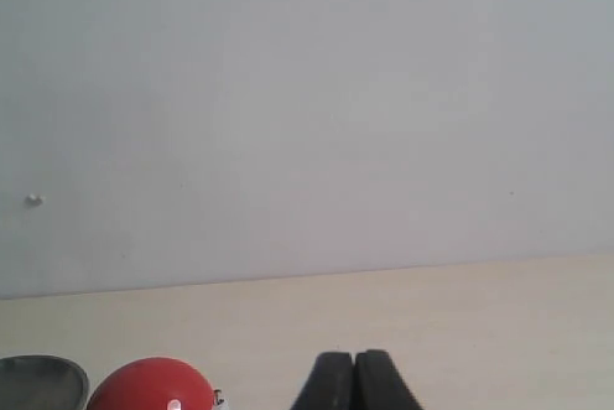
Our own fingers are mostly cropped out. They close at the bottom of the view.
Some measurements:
Question for the scene: gripper goes 40 cm ahead in its facing direction — is the red button at (x=152, y=401) still beyond it? True or false?
false
The gripper should point straight at the red button at (x=152, y=401). How far must it move in each in-plane direction (centimetres)?
left by 12.9 cm, then down by 18.1 cm
